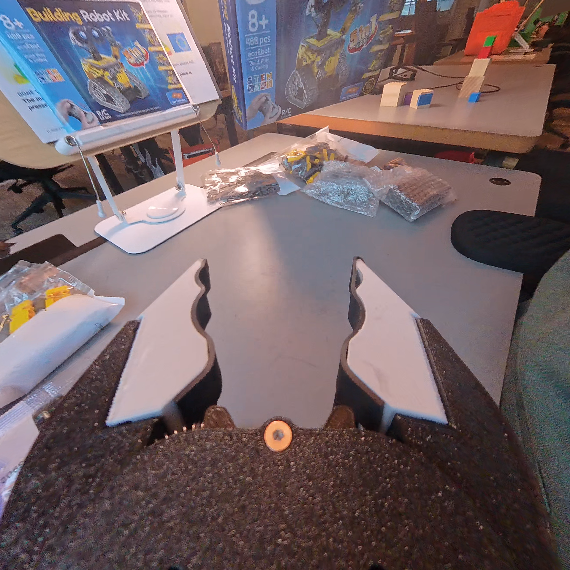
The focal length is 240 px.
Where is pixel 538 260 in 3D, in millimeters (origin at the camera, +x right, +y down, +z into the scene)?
(325, -31, 306)

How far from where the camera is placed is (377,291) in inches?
4.16

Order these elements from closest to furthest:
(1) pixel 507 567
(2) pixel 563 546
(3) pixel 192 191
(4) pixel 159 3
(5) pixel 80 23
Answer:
(1) pixel 507 567 < (2) pixel 563 546 < (5) pixel 80 23 < (4) pixel 159 3 < (3) pixel 192 191

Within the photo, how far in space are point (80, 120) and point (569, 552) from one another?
0.590m

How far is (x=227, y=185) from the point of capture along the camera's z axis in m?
0.525

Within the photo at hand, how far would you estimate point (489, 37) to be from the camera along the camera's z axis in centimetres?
66.6

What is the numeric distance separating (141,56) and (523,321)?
0.597 m

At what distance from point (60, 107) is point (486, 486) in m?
0.468

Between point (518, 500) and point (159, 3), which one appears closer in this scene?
point (518, 500)

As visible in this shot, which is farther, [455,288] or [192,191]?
[192,191]

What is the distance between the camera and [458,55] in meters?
2.234

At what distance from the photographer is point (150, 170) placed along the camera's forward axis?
210.5 centimetres

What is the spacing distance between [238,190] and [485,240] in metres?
0.437

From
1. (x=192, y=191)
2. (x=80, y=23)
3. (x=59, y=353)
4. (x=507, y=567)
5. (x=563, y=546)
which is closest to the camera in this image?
(x=507, y=567)

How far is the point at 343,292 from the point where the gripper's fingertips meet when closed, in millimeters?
180

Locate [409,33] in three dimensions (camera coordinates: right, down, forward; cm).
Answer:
(159.7, -321.9, 306.7)

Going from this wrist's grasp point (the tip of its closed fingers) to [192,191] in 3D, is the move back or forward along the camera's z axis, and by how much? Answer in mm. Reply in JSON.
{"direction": "forward", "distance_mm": 391}

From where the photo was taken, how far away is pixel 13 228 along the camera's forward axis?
176.5 centimetres

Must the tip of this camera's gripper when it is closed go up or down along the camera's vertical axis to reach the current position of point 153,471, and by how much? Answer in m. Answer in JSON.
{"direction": "down", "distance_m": 0.051}

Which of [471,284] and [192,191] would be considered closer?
[471,284]

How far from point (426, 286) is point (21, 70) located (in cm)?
53.9

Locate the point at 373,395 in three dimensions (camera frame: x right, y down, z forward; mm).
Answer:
(24, 30, 65)

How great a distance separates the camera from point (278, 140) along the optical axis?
0.774 meters

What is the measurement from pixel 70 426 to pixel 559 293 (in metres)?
0.359

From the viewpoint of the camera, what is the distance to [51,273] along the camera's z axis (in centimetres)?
32.7

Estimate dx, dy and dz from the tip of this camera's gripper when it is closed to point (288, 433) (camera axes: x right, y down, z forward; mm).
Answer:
(1, 48, -99)

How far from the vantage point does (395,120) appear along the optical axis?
61.9 centimetres
